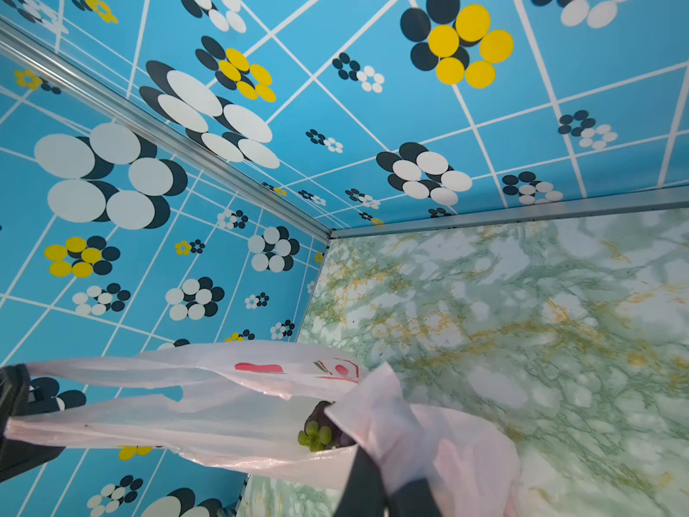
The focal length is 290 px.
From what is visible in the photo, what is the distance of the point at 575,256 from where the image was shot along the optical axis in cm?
36.1

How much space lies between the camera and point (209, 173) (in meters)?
0.768

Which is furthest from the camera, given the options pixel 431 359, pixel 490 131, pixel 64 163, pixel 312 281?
pixel 312 281

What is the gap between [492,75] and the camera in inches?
11.93

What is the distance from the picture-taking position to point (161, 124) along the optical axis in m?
0.687

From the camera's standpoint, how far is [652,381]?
26.5cm

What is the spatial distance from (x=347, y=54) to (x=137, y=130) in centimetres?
55.6

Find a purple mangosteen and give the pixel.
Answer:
(315, 436)

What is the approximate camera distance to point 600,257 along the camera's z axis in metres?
0.337

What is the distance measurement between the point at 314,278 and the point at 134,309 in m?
0.443

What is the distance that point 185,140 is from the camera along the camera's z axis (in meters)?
0.714

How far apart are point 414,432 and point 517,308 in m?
0.397

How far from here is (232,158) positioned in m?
0.728

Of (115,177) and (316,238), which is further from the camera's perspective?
(316,238)

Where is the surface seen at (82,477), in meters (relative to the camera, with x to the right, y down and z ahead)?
(-0.501, 0.396, 0.647)

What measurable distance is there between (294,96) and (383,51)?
0.579 feet

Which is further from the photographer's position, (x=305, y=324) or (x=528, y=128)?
(x=305, y=324)

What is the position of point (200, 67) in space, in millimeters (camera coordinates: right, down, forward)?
(-225, -285, 485)
